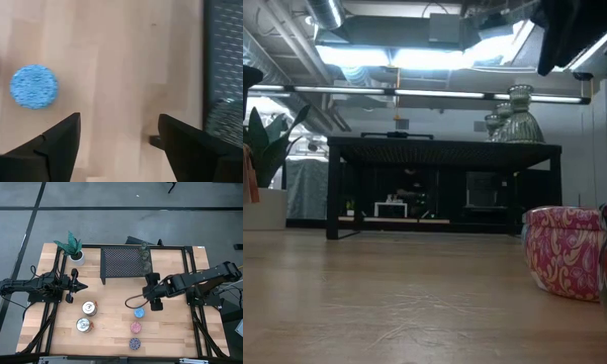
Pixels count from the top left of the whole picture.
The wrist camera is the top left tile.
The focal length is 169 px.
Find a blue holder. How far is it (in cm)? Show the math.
Pixel: (34, 86)
Endpoints: (10, 86), (57, 86)
Apparent size = 57 − 10 = 47 px
Physical size ≈ 6.1 cm
Distance from the camera = focal length × physical size / apparent size = 169 × 6.1 / 47 = 21.9 cm
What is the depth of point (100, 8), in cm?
29.6
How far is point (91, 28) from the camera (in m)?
0.290
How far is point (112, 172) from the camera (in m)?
0.288
